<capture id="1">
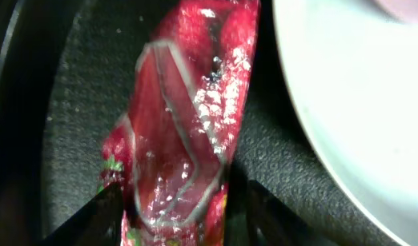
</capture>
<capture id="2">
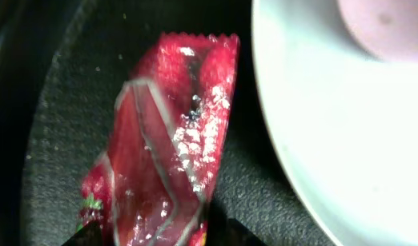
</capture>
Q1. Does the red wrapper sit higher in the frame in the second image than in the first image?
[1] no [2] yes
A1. [1]

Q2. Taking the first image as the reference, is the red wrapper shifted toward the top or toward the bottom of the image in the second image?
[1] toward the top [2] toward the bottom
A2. [2]

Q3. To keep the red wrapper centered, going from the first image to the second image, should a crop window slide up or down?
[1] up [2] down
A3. [2]

